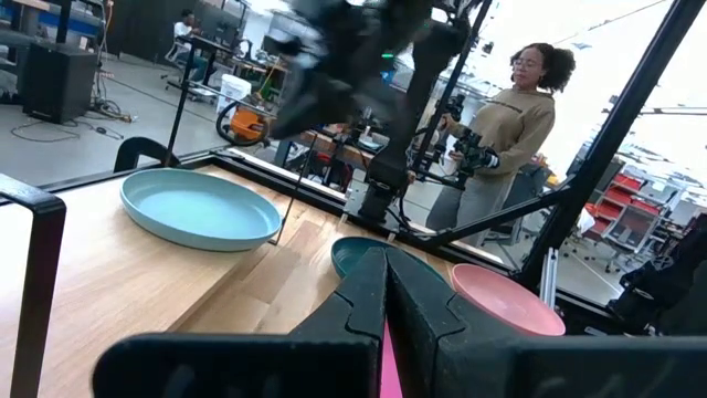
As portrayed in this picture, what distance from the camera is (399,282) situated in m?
0.082

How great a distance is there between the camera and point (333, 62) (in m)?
0.334

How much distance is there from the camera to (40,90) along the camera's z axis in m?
2.976

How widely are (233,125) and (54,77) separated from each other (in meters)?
1.987

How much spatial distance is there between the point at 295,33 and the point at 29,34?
13.869ft

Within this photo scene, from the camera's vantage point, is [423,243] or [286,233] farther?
[423,243]

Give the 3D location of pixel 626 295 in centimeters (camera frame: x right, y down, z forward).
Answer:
(63.6, 22.0, 83.1)

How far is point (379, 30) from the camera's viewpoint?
1.096 feet

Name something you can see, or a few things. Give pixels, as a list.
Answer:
- person [514,122]

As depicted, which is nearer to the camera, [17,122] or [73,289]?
[73,289]

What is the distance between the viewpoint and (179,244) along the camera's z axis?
395mm

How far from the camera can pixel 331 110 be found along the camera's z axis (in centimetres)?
34.4

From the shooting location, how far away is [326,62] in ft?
1.102

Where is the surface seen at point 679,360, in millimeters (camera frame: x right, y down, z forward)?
(33, 16, 36)

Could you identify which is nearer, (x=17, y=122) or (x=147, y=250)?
(x=147, y=250)

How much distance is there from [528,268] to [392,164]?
1.249 feet

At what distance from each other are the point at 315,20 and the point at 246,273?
1.019 ft

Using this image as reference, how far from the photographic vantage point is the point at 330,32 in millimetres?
310
